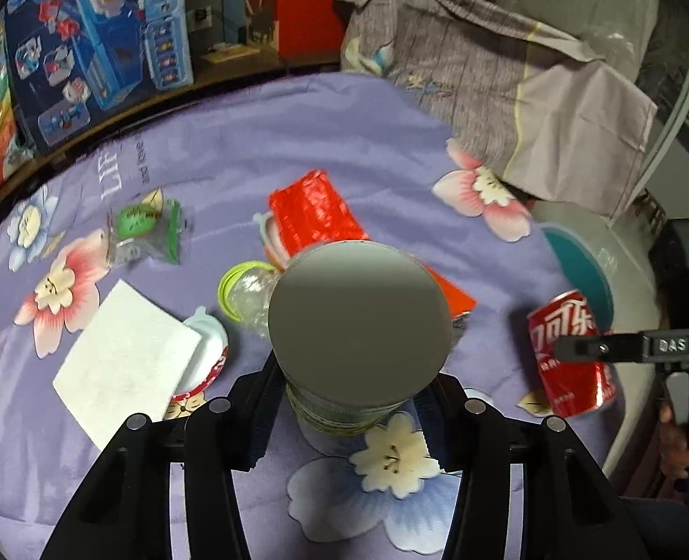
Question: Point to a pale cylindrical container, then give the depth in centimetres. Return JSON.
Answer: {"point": [358, 322], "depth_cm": 7.7}

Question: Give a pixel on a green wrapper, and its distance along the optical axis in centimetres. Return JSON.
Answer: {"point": [146, 228], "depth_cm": 21.7}

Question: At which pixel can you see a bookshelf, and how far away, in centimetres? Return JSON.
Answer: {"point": null, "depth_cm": null}

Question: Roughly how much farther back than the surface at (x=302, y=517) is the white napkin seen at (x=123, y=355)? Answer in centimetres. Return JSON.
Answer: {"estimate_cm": 3.5}

